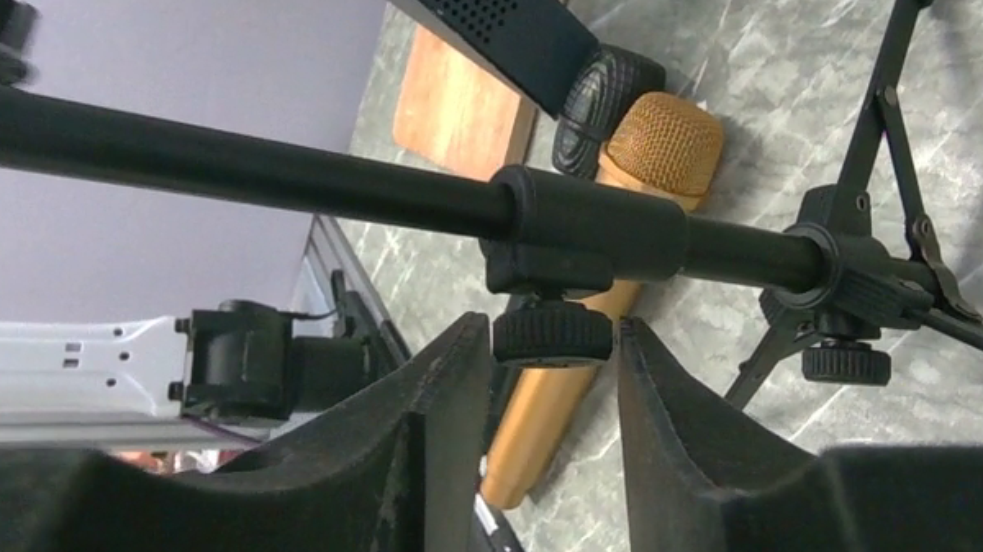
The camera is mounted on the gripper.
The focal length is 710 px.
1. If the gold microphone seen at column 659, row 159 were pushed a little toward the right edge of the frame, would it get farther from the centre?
yes
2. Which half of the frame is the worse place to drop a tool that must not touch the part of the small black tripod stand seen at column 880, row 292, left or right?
right
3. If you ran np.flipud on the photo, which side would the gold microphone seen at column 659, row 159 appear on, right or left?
right
